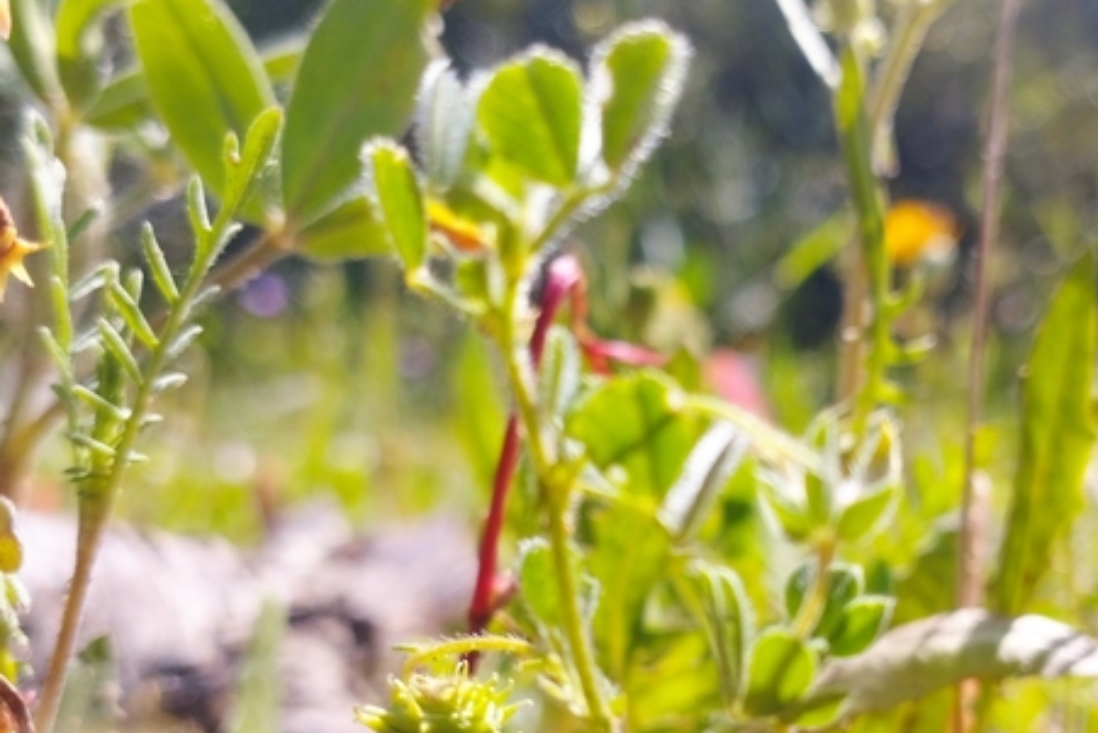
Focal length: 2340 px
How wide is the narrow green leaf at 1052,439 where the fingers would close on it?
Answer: That'd be about 0.5 cm.
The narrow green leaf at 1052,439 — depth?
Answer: I'd say 15.9 cm.
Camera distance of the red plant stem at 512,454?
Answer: The depth is 14.3 cm.
